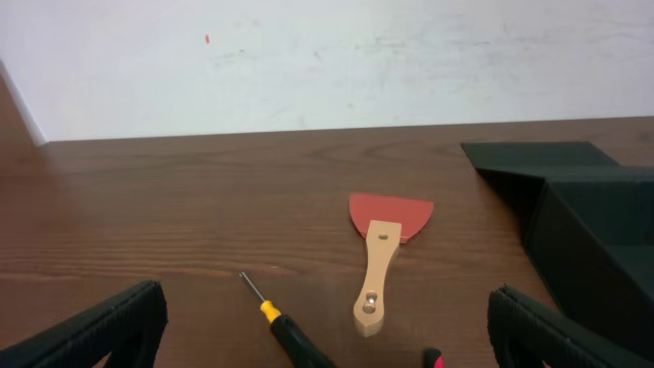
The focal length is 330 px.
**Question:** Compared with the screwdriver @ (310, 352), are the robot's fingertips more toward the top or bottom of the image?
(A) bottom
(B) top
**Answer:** (B) top

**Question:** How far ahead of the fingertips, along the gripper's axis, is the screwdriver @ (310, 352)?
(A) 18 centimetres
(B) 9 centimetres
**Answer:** (B) 9 centimetres

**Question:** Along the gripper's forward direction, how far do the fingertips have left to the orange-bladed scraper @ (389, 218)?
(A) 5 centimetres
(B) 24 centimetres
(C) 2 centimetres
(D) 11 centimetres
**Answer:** (B) 24 centimetres

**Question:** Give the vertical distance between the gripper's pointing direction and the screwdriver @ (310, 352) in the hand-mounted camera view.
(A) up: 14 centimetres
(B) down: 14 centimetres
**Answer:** (B) down: 14 centimetres

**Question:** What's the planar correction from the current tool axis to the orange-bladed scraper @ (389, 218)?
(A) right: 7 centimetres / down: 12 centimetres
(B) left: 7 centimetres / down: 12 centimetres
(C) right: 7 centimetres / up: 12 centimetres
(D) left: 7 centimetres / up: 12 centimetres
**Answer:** (A) right: 7 centimetres / down: 12 centimetres

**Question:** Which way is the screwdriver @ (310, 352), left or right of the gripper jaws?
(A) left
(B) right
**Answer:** (A) left

